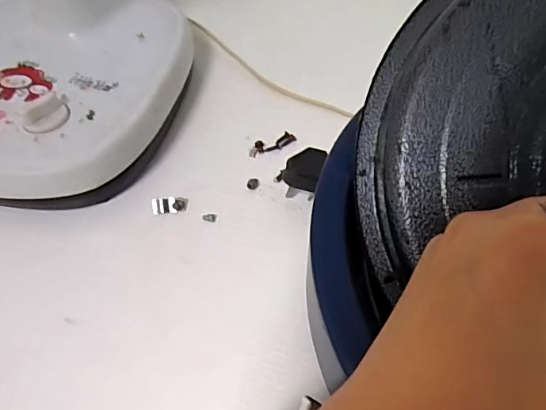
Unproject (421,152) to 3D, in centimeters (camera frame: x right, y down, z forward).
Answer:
(7.0, -2.5, 20.9)

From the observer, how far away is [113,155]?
32.1 cm

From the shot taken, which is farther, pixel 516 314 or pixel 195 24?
pixel 195 24

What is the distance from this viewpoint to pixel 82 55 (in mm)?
363

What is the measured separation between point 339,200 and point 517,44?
0.111 metres

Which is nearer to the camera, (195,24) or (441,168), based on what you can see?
(441,168)

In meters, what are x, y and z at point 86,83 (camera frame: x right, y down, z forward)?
(-0.131, -0.086, 0.342)

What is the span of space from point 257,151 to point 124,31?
14.2 centimetres

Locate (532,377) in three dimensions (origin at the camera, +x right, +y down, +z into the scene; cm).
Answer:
(7.3, 4.8, 12.0)

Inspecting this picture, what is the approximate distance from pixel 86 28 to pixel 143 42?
4.4 centimetres

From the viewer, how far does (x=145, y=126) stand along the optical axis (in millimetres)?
339

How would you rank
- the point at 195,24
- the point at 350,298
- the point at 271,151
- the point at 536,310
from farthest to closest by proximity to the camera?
the point at 195,24, the point at 271,151, the point at 350,298, the point at 536,310

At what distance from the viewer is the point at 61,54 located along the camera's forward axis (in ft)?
1.191

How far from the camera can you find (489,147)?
205 mm

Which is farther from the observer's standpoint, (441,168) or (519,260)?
(441,168)

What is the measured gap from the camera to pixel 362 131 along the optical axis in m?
0.238

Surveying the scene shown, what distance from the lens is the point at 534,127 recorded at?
203 millimetres

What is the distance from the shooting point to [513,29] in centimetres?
20.8

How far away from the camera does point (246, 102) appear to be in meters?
0.397

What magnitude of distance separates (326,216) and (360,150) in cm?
4.1

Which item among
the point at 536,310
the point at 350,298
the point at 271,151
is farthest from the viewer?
the point at 271,151

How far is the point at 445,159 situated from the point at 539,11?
0.273 feet

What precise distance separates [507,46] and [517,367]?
0.154 meters
